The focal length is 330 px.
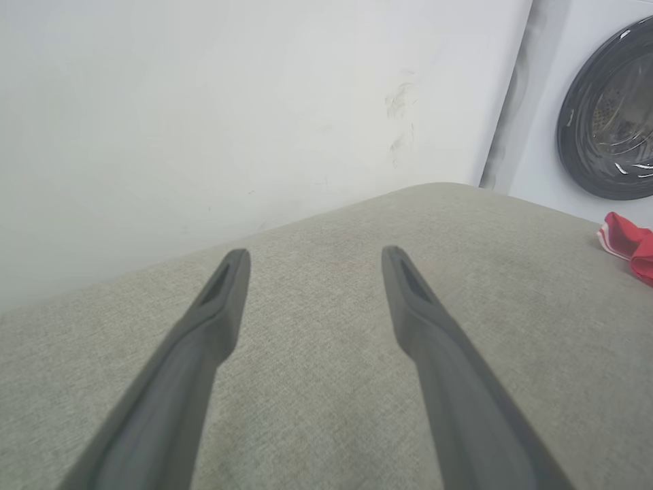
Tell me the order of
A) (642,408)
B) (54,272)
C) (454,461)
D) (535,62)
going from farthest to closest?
1. (535,62)
2. (54,272)
3. (642,408)
4. (454,461)

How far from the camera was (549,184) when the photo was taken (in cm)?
97.4

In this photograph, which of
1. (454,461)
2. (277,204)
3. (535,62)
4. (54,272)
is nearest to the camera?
(454,461)

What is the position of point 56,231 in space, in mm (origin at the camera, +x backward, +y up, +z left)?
(-379, 16, 310)

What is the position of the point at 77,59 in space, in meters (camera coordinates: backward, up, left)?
(-0.330, 0.191, 0.256)

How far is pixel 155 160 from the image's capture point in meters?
0.42

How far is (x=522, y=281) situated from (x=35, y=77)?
1.635 ft

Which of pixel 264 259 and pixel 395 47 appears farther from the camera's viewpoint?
pixel 395 47

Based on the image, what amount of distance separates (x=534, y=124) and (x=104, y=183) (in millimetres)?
1014

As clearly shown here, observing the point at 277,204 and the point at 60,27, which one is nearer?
the point at 60,27

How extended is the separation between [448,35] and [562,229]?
1.700 ft

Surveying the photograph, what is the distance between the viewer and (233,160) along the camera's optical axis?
1.614ft

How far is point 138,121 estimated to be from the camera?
15.35 inches

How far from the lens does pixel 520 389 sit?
0.19m

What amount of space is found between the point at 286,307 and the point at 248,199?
0.33m

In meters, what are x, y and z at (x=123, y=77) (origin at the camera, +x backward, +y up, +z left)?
(-0.363, 0.187, 0.227)

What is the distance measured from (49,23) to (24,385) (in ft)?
1.09

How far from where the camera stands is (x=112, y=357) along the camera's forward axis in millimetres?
197

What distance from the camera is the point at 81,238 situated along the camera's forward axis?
1.309 feet

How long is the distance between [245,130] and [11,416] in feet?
1.36

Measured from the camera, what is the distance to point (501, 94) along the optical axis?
3.068ft

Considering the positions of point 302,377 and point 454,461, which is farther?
point 302,377

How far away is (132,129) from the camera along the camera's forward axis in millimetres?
390
